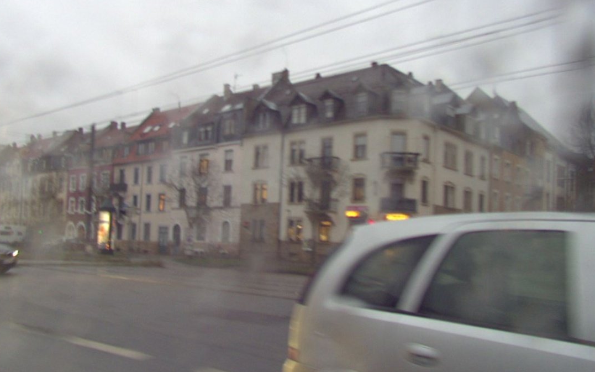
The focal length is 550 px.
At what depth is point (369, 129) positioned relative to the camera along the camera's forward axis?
150 feet

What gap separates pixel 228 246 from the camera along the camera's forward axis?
177 ft

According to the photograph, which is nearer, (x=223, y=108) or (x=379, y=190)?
(x=379, y=190)

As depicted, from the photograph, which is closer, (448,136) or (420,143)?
(420,143)

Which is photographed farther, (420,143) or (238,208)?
(238,208)

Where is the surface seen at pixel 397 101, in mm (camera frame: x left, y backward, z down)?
(-7853, -45604, -6499)

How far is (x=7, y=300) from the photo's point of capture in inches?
447

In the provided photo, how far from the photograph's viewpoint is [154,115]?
242ft

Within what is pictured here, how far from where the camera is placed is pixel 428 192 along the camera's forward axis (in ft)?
153

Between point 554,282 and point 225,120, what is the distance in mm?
53762

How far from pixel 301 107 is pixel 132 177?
2630cm

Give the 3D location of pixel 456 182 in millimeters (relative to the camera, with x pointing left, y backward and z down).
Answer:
(-13814, -50266, -202)

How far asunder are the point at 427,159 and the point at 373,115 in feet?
19.5

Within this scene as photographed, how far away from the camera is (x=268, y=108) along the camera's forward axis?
172 feet

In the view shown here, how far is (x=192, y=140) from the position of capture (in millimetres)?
60122

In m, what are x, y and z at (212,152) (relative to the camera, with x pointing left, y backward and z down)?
(8.90, -57.24, -3.41)

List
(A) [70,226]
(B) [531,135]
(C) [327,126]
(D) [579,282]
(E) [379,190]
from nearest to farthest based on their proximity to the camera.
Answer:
(D) [579,282] < (E) [379,190] < (C) [327,126] < (B) [531,135] < (A) [70,226]

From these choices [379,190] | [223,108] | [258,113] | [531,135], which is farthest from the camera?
[531,135]

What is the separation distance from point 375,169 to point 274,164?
35.0 ft

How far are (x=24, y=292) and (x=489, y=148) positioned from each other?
50.6 metres

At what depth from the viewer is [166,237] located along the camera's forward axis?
61031 mm

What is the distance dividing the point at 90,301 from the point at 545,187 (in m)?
69.3

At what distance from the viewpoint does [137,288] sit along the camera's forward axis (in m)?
14.2
